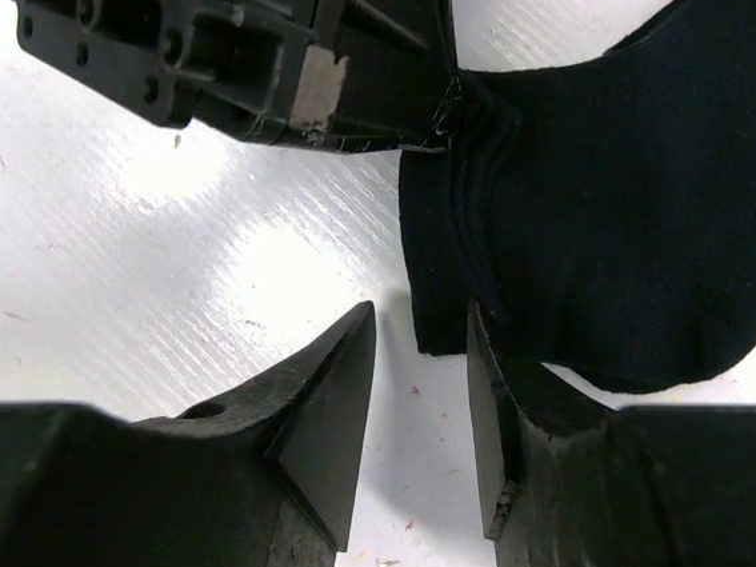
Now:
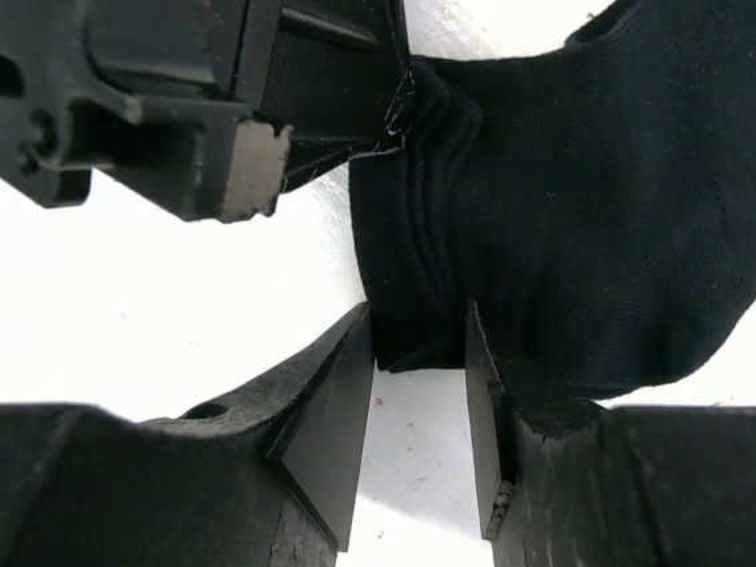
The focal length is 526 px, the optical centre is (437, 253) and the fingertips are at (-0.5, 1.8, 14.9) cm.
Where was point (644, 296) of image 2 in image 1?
[678, 292]
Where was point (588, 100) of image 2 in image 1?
[620, 103]
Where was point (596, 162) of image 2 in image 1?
[629, 161]
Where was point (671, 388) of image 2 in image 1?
[709, 385]
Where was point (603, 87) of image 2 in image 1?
[634, 90]
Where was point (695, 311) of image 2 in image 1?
[729, 308]
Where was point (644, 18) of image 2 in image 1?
[675, 30]
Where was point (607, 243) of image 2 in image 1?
[640, 239]
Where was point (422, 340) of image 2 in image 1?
[455, 327]
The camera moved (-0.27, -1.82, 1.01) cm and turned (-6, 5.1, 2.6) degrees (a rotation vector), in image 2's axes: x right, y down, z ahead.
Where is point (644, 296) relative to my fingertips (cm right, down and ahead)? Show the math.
Same point in image 1: (678, 292)
Lens distortion: small
Corrected for the turn = (678, 292) rotated by (6, -5.1, -2.6) degrees = (623, 227)
Shift in y = 227 − 296 = -69 px
Pixels from centre = 227 − 253 = -26 px
Depth = (focal length × move down − pixels from centre × move ahead) ÷ shift = (526 × (-1.82) − (-26) × 1.01) ÷ (-69) = (-957.32 − (-26.26)) ÷ (-69) = -931.06 ÷ (-69) = 13.5 cm
Right of the camera = (x − centre x) × depth ÷ focal length = (644 − 437) × 13.5 ÷ 526 = 5.3 cm
Down from the camera = (y − centre y) × depth ÷ focal length = (296 − 253) × 13.5 ÷ 526 = 1.1 cm
Offset = (right, down, depth) − fingertips = (5.3, 1.1, 13.5) − (-0.5, 1.8, 14.9) = (5.8, -0.7, -1.4) cm
Between the fingers? no
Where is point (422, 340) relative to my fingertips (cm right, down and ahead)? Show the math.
Same point in image 1: (455, 327)
Lens distortion: small
Corrected for the turn = (455, 327) rotated by (6, -5.1, -2.6) degrees = (410, 272)
Shift in y = 272 − 340 = -68 px
Pixels from centre = 272 − 253 = 19 px
Depth = (focal length × move down − pixels from centre × move ahead) ÷ shift = (526 × (-1.82) − 19 × 1.01) ÷ (-68) = (-957.32 − 19.19) ÷ (-68) = -976.51 ÷ (-68) = 14.4 cm
Right of the camera = (x − centre x) × depth ÷ focal length = (422 − 437) × 14.4 ÷ 526 = -0.4 cm
Down from the camera = (y − centre y) × depth ÷ focal length = (340 − 253) × 14.4 ÷ 526 = 2.4 cm
Offset = (right, down, depth) − fingertips = (-0.4, 2.4, 14.4) − (-0.5, 1.8, 14.9) = (0.1, 0.6, -0.5) cm
Between the fingers? yes
